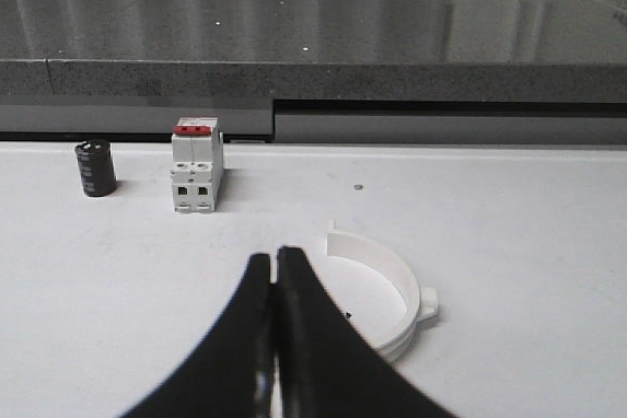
1. Pushing the black cylinder at (94, 167) over toward the white breaker: right or left, camera view?
right
2. To spot the white breaker near the end of an edge-to-edge sweep of the photo, should the sweep begin at the right or left edge?
right
3. If the black cylinder at (94, 167) were shoved to the left across the picture, would it head toward the edge or the middle?
the edge
